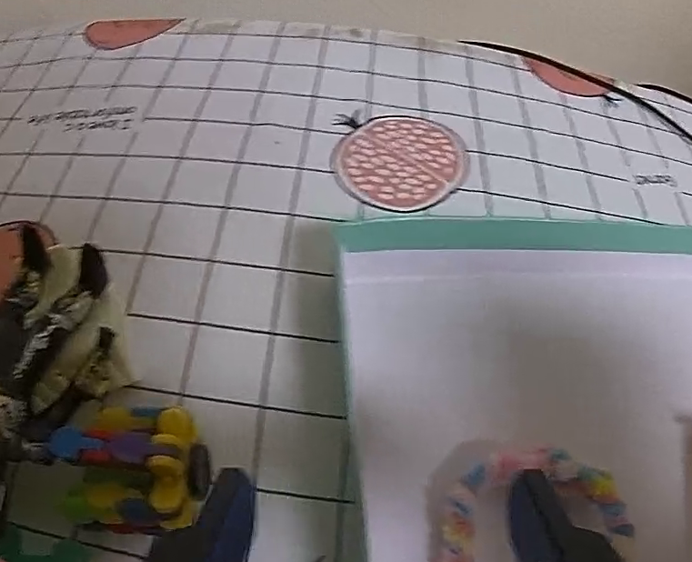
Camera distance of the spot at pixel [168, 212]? 23.5 centimetres.
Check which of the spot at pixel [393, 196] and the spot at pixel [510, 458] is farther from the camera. The spot at pixel [393, 196].
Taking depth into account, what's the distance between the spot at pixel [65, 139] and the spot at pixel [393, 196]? 17.3 centimetres.
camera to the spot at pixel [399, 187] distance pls 25.1 centimetres.
